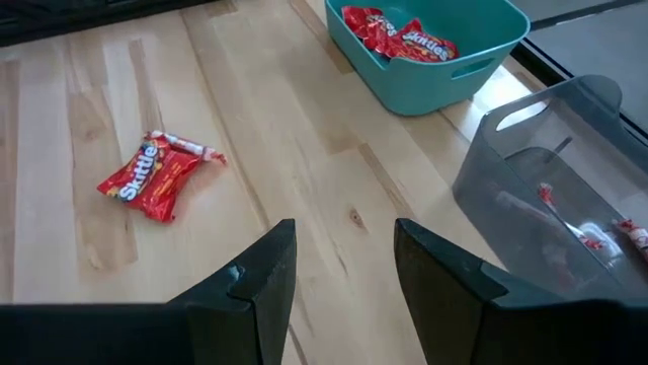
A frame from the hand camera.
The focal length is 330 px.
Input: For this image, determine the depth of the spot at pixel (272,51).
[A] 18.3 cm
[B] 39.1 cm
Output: B
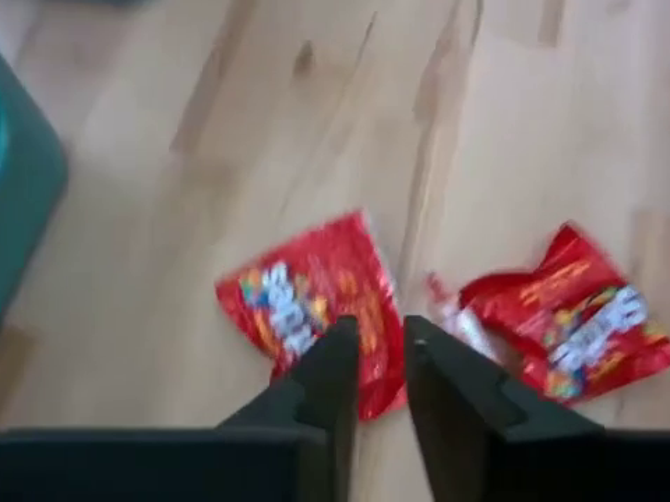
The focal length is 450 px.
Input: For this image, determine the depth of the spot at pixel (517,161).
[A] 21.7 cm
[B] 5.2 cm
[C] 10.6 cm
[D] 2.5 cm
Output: A
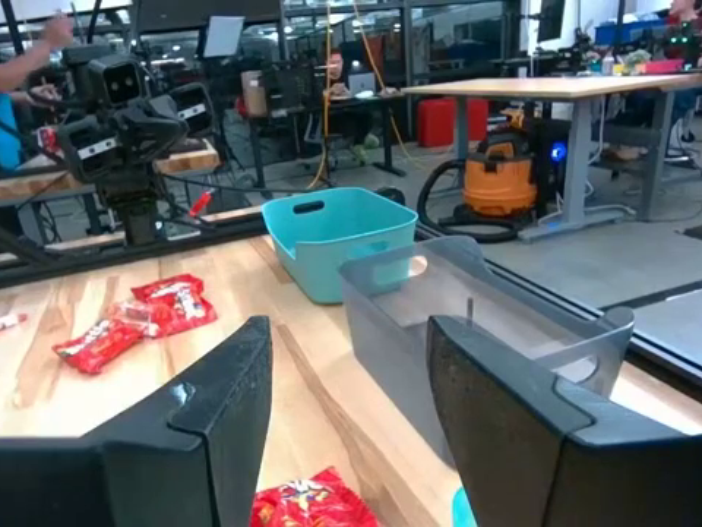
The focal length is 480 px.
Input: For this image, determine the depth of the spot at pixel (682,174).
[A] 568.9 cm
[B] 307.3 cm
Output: B
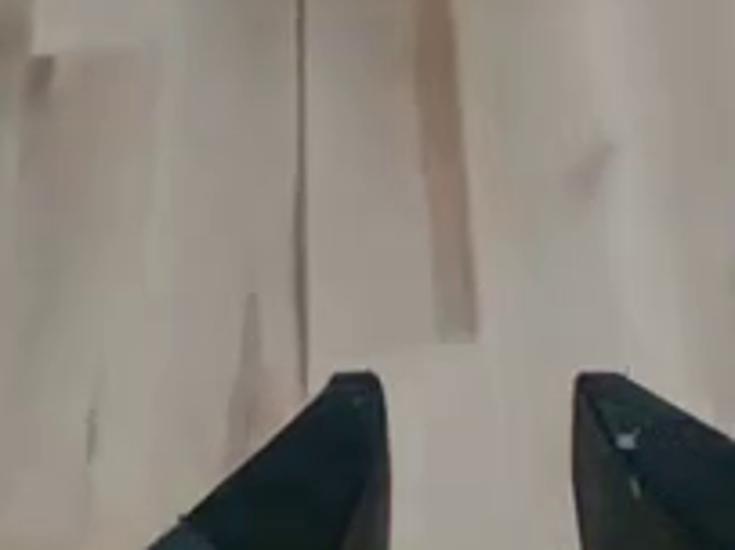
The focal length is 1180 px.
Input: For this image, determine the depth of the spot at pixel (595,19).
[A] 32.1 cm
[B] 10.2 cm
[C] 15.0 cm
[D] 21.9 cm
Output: A
